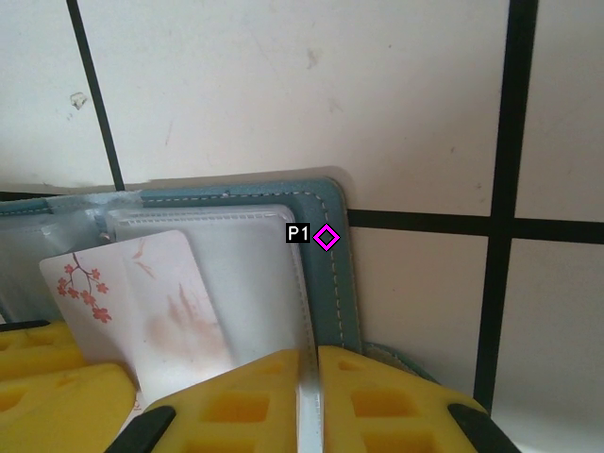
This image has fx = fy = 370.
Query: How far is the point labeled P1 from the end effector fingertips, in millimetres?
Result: 35
